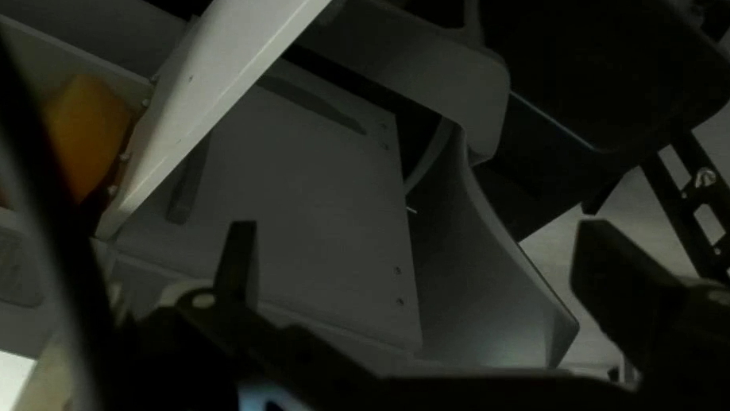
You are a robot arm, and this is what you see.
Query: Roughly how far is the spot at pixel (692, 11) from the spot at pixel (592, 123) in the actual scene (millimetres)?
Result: Straight line: 373mm.
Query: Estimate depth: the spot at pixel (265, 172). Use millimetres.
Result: Estimated at 467mm.
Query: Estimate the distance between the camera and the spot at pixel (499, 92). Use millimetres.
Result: The camera is 506mm from the spot at pixel (499, 92).
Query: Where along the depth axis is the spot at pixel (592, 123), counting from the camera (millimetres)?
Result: 1058mm from the camera.
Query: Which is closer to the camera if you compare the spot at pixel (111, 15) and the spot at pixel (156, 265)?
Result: That would be the spot at pixel (156, 265).
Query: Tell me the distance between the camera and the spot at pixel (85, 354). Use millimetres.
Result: Roughly 76mm from the viewpoint.
